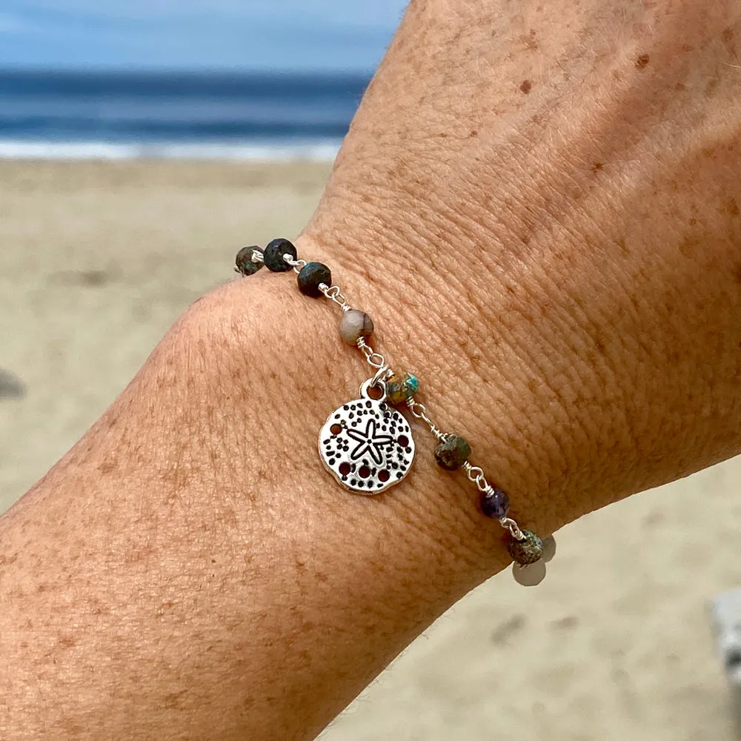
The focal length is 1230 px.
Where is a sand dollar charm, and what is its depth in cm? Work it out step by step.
Location: (367, 443)
Endpoints: (362, 385), (371, 493)
Size in pixels = √((371 - 362)² + (493 - 385)²) = 108 px
Actual size ≈ 1.6 cm
Distance from the camera = focal length × actual size / size in pixels = 1230 × 1.6 / 108 = 18.2 cm
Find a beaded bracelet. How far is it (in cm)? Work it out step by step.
Location: (380, 426)
Endpoints: (247, 248), (528, 586)
Size in pixels = √((528 - 247)² + (586 - 248)²) = 440 px
Actual size ≈ 6.4 cm
Distance from the camera = focal length × actual size / size in pixels = 1230 × 6.4 / 440 = 17.9 cm
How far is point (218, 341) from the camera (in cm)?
18.0
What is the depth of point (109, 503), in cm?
17.4
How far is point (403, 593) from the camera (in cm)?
17.7
